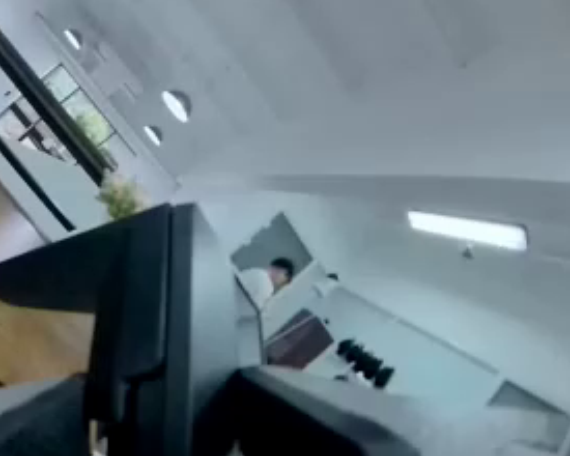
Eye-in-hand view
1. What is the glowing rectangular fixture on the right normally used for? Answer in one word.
Lighting
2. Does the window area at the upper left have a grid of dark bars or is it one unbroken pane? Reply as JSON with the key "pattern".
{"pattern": "grid of dark bars"}
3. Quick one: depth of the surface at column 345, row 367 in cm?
I'd estimate 413.9 cm.
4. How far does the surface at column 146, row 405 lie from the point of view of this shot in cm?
Around 8.7 cm.
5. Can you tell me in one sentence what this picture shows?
It is a tilted, slightly blurry view of a bright indoor room with white walls and lit ceiling lamps, a large dark object close to the camera, and a dark-haired person in a light top in the background.
